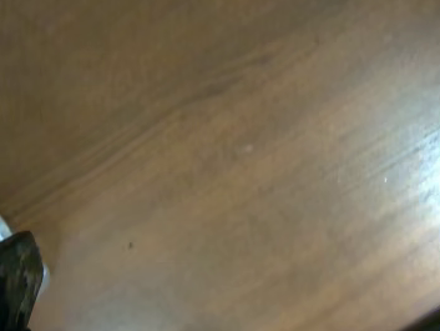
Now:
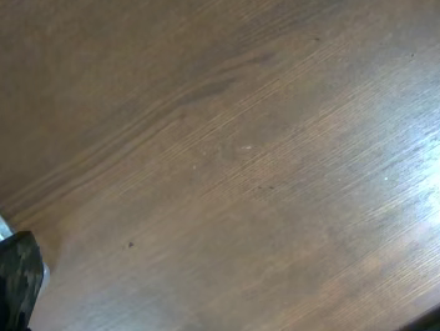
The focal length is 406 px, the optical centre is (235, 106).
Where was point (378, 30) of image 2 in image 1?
[378, 32]
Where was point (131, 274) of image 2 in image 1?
[131, 275]
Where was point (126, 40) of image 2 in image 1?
[127, 42]
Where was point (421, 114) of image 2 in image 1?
[421, 115]
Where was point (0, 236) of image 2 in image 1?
[0, 237]
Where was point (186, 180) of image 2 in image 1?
[186, 181]
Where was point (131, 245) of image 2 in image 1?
[131, 246]
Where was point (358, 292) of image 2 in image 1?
[358, 294]
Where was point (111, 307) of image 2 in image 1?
[111, 309]
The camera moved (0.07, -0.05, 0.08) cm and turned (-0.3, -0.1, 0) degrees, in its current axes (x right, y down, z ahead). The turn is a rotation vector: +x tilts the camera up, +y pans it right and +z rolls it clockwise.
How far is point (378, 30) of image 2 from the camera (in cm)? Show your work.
In image 1: (378, 32)
Lens distortion: small
Without the rotation = (378, 32) rotated by (0.3, 0.1, 0) degrees = (379, 30)
Parallax in x = 379 − 378 = 1 px, too small to triangulate
Depth by eye ≈ 36.7 cm
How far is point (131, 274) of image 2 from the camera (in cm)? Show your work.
In image 1: (131, 275)
Lens distortion: small
Without the rotation = (131, 275) rotated by (0.3, 0.1, 0) degrees = (132, 272)
Parallax in y = 272 − 274 = -2 px, too small to triangulate
Depth by eye ≈ 41.0 cm
